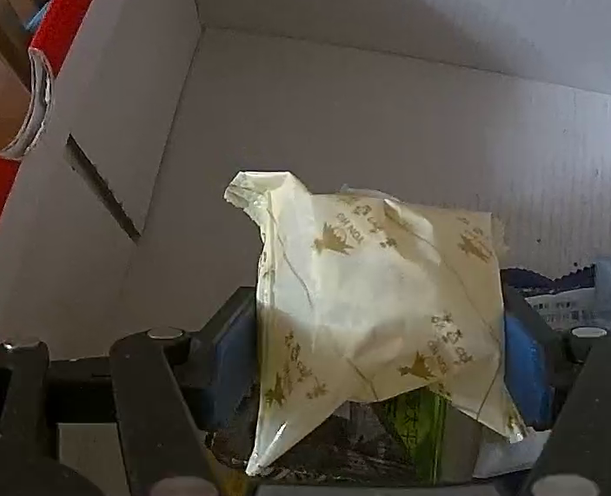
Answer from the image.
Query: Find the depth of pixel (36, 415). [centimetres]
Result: 8.0 centimetres
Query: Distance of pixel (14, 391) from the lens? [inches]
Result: 3.4 inches
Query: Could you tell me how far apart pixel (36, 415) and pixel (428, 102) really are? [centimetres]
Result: 21.3 centimetres
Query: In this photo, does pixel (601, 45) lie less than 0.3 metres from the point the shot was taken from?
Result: yes
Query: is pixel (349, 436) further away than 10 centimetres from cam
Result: yes
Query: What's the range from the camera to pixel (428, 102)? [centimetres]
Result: 25.7 centimetres
